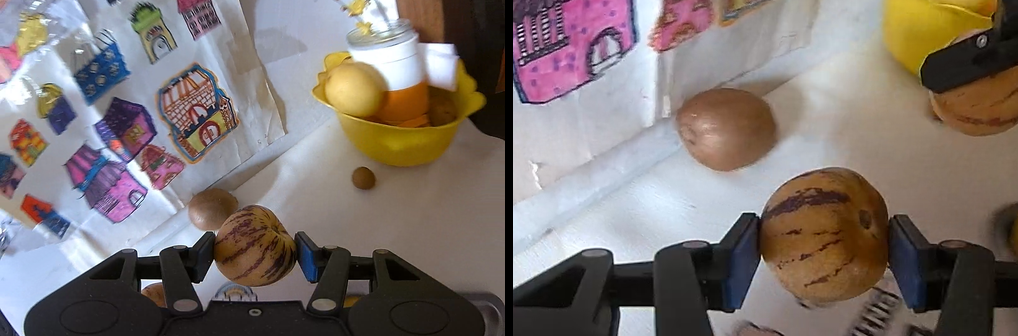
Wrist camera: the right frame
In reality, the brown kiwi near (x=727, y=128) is 59 mm wide.
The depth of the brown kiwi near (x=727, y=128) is 267 mm.
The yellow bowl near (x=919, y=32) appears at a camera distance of 395 mm.
